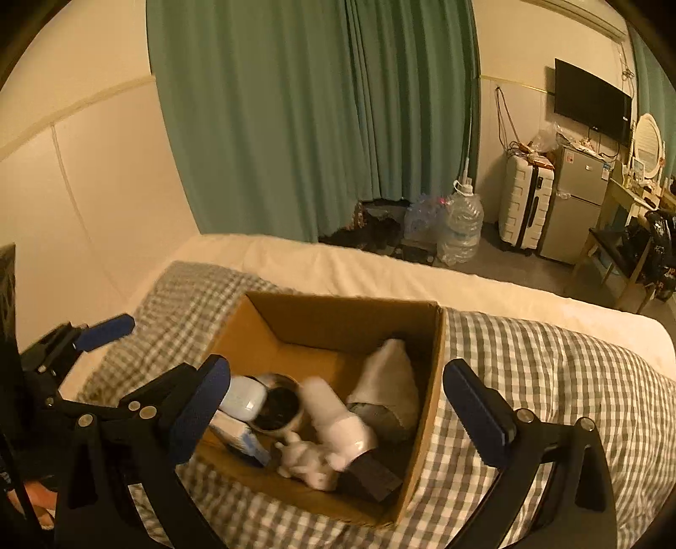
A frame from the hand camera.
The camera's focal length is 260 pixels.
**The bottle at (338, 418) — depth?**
I'd say 23.1 cm.

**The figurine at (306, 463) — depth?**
I'd say 21.1 cm.

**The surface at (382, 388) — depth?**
I'd say 23.6 cm.

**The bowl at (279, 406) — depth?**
I'd say 27.1 cm.

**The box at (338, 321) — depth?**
I'd say 28.9 cm.

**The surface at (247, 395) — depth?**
I'd say 25.7 cm.

